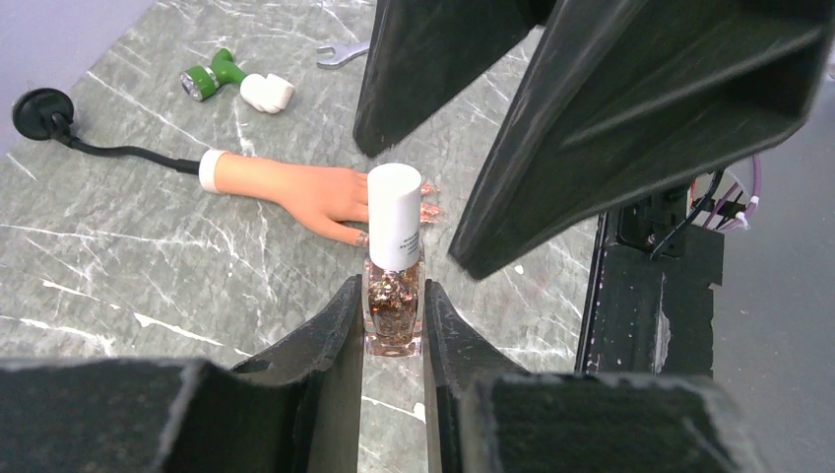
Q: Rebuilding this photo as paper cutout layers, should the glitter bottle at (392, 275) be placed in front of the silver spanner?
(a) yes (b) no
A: (a)
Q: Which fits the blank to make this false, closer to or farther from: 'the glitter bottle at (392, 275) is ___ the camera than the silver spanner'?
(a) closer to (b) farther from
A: (b)
